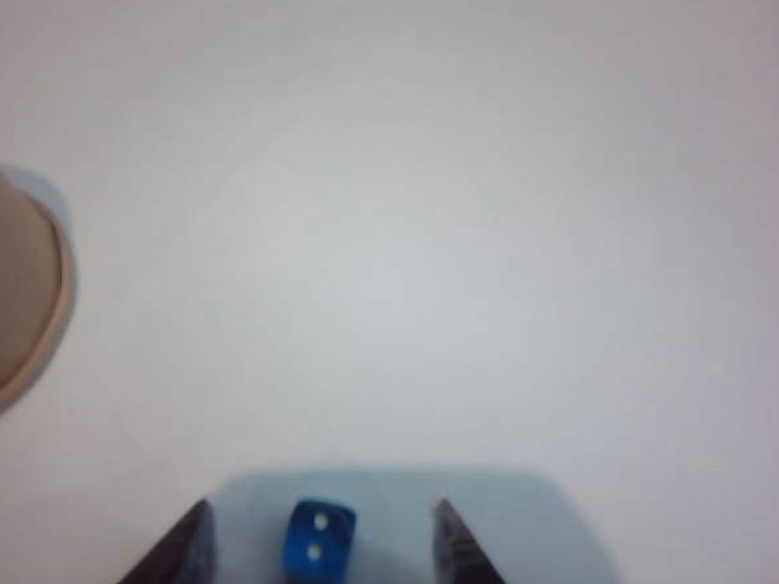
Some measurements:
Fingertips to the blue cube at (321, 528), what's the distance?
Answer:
11 mm
